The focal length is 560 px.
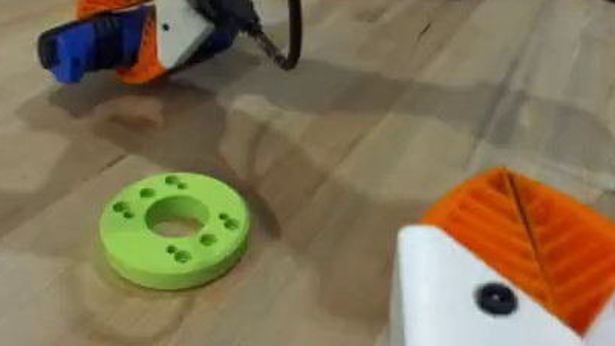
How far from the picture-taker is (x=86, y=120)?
0.459 m

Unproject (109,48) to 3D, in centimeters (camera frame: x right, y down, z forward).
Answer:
(-15.3, -9.7, 45.2)

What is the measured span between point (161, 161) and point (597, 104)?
1.495 ft

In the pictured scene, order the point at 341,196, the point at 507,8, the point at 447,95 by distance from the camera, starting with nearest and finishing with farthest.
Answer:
the point at 341,196, the point at 447,95, the point at 507,8

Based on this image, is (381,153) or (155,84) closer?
(381,153)

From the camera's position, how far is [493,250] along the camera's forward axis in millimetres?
131

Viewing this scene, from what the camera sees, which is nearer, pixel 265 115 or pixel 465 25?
pixel 265 115

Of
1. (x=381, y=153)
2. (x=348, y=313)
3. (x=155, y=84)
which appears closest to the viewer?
(x=348, y=313)

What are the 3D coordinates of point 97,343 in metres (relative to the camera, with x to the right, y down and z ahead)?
(-0.110, 0.090, 0.311)

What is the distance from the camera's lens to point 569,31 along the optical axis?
0.730 metres

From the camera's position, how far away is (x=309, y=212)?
405 mm

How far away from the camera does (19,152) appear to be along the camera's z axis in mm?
421

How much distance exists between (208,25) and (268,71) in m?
0.118

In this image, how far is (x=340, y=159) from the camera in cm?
45.4

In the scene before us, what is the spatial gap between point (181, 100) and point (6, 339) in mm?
242

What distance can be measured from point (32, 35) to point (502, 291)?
0.546m

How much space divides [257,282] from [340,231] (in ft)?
0.236

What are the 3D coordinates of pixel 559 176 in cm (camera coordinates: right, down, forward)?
(22.3, 0.3, 47.2)

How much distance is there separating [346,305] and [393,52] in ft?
1.157

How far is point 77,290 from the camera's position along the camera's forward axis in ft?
1.101

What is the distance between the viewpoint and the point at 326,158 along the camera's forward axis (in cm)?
45.4

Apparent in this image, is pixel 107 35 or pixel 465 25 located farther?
pixel 465 25

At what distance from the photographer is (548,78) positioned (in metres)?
0.613
